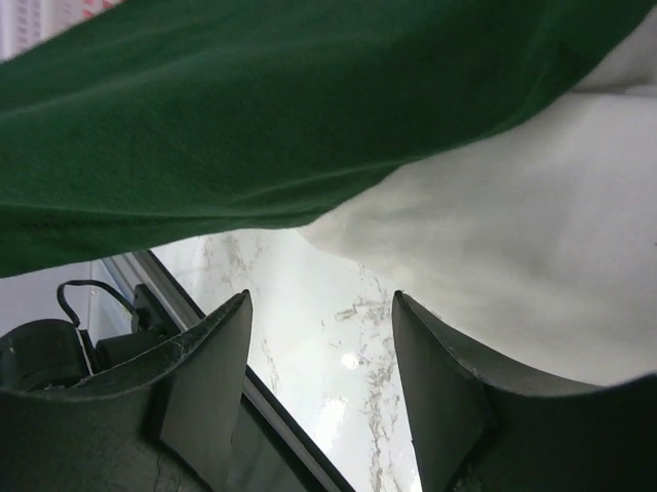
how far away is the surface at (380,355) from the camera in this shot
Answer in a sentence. The camera depth at the surface at (380,355) is 21.7 centimeters.
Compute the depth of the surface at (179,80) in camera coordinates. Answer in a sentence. The estimated depth of the surface at (179,80) from the camera is 11.0 centimeters.
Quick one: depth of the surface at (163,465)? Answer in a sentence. The camera sees the surface at (163,465) at a depth of 6.9 centimeters.
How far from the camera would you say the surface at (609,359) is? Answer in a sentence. In this image, the depth of the surface at (609,359) is roughly 14.1 centimeters.
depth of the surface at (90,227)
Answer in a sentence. The camera depth at the surface at (90,227) is 13.2 centimeters.
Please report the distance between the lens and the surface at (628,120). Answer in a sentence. The surface at (628,120) sits 12.0 centimeters from the camera.
